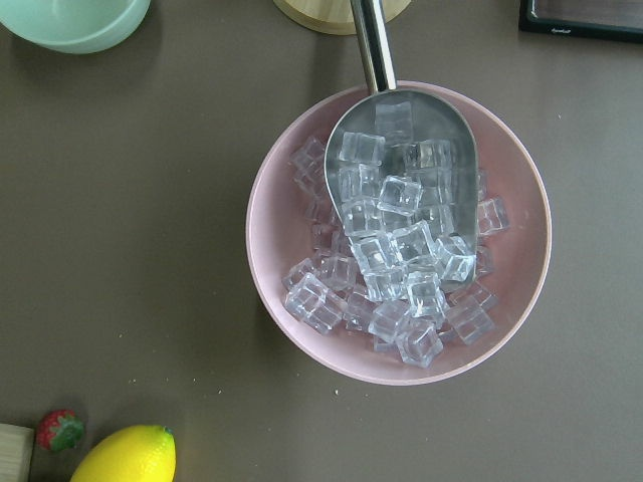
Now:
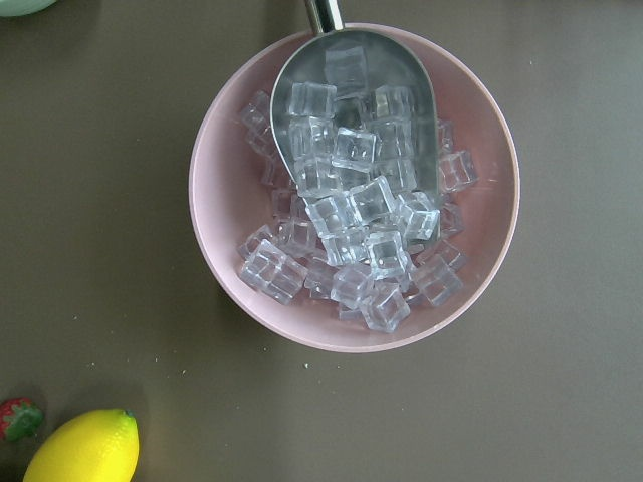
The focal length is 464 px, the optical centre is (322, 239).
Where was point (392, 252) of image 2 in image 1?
[430, 292]
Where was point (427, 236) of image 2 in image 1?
[463, 278]
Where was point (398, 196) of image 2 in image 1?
[437, 240]
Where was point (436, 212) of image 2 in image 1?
[473, 257]
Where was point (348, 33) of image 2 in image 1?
[400, 92]
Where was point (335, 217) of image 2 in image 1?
[377, 256]
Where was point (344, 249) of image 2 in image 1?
[384, 286]
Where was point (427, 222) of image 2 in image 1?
[463, 265]
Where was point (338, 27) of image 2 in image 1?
[391, 87]
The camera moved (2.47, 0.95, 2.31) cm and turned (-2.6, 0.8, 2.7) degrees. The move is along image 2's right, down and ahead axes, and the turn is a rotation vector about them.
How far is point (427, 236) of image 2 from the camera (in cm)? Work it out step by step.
Same point in image 1: (463, 278)
Lens distortion: small
With the camera's turn undone = (463, 278) rotated by (2.6, -0.8, -2.7) degrees = (457, 250)
Shift in x = 457 − 427 = 30 px
Pixels from centre = 457 − 322 = 135 px
Depth = (focal length × move right − pixels from centre × move ahead) / shift = (464 × 2.47 − 135 × 2.31) / 30 = (1146.08 − 311.85) / 30 = 834.23 / 30 = 27.8 cm
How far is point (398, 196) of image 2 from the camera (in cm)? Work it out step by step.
Same point in image 1: (437, 240)
Lens distortion: small
With the camera's turn undone = (437, 240) rotated by (2.6, -0.8, -2.7) degrees = (430, 214)
Shift in x = 430 − 398 = 32 px
Pixels from centre = 430 − 322 = 108 px
Depth = (focal length × move right − pixels from centre × move ahead) / shift = (464 × 2.47 − 108 × 2.31) / 32 = (1146.08 − 249.48) / 32 = 896.6 / 32 = 28.0 cm
